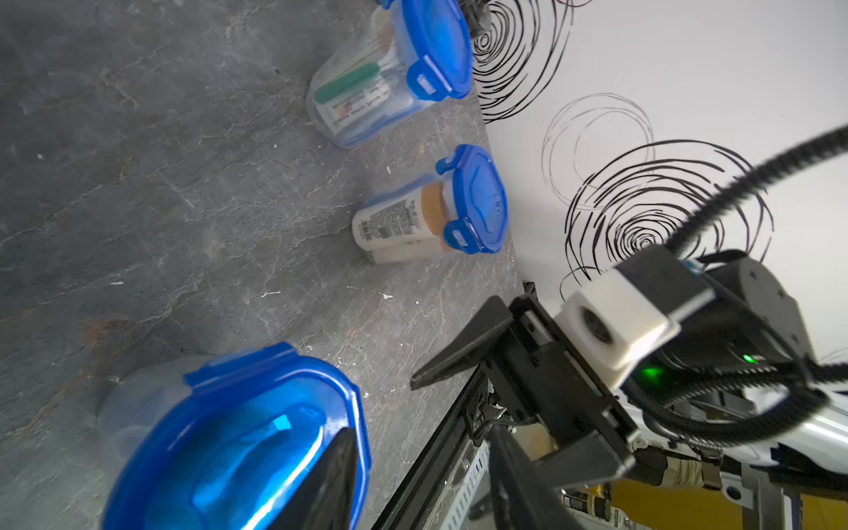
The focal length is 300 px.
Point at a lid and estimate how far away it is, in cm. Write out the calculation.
Location: (475, 234)
Edges: (467, 144), (478, 251)
Size in pixels = √((478 − 467)² + (251 − 144)²) = 108 px
Physical size ≈ 8.3 cm
Depth = focal length × physical size ÷ size in pixels = 300 × 8.3 ÷ 108 = 23.1 cm
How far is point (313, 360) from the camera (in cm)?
11.8
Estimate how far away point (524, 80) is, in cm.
60.1
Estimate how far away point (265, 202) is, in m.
0.25
